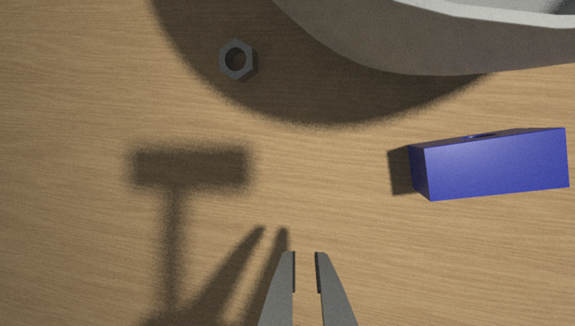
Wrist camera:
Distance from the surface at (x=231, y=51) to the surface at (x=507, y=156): 7.4 inches
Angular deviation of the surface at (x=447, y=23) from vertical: 3°
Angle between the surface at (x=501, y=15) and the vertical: 90°
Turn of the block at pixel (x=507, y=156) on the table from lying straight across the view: 10°
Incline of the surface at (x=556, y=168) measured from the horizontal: 0°
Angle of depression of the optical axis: 76°
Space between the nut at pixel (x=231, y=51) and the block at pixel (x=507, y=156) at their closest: 4.9 inches
